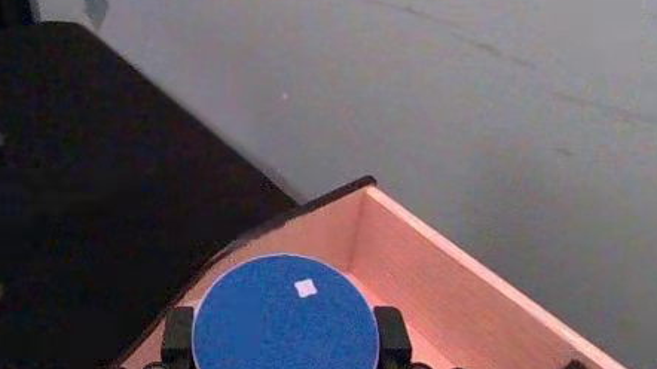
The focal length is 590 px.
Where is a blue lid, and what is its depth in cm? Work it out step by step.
Position in the image: (284, 345)
Endpoints: (193, 340), (378, 340)
Size in the image = 378 - 193 = 185 px
Actual size: about 4.6 cm
Distance = focal length * actual size / size in the image = 590 * 4.6 / 185 = 14.7 cm
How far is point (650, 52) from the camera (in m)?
0.24
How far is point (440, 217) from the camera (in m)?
0.36
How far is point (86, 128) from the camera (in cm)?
54.3
